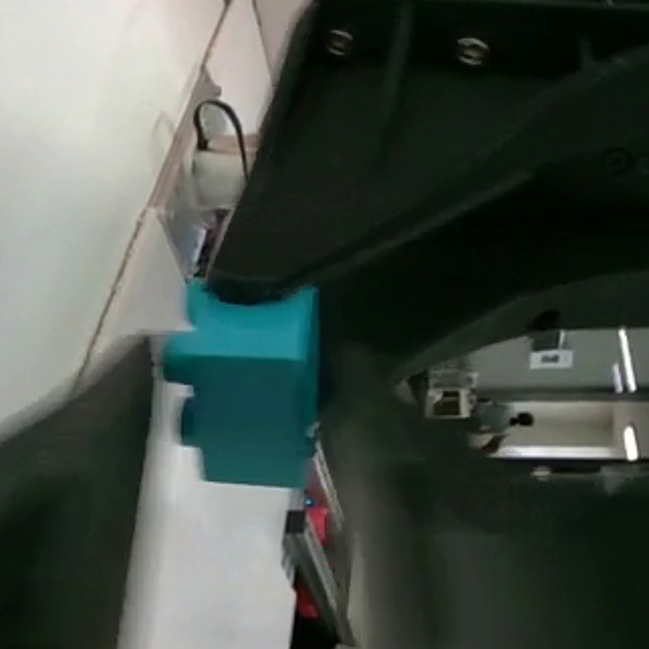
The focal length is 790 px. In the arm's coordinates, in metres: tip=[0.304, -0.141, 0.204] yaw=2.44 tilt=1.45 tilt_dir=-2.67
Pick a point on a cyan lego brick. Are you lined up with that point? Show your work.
Cyan lego brick: pixel (246, 357)
Going straight down, the gripper lands at: (243, 355)
Offset right in the image ≈ -0.016 m
Offset up in the image ≈ -0.003 m
Image right, in the arm's axes = (cos(yaw), sin(yaw)) = (cos(2.44), sin(2.44)) = (-0.764, 0.645)
Image up, in the arm's axes = (-sin(yaw), cos(yaw)) = (-0.645, -0.764)
Move = offset right × image right + offset up × image up = -0.016 × (-0.764, 0.645) + (-0.003) × (-0.645, -0.764) = (0.014, -0.008) m
Target = tip + move = (0.304, -0.141) + (0.014, -0.008) = (0.318, -0.149) m
Length of the move = √(0.014² + (-0.008)²) = 0.016 m
Lined up (within 0.02 m)? 0.016 < 0.02, so yes
